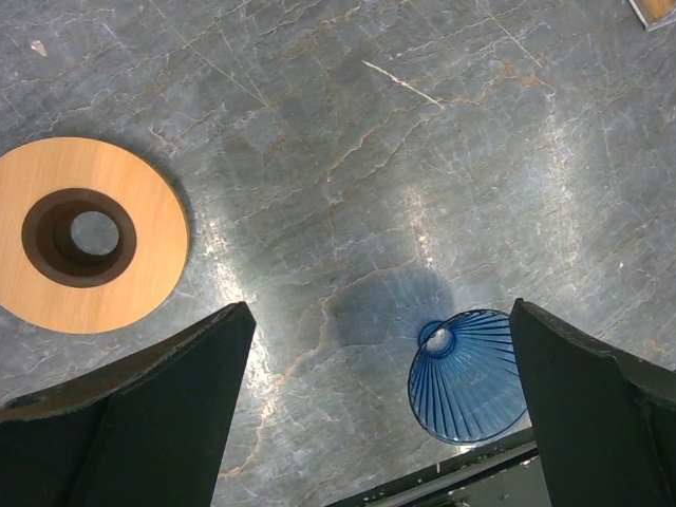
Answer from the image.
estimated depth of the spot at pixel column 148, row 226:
297 mm
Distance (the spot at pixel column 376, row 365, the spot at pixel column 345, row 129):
185 mm
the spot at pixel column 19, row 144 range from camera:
302 mm
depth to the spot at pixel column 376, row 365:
364 mm
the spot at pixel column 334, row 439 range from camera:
369 mm
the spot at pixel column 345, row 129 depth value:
330 mm
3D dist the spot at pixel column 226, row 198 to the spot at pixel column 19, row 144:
126 mm
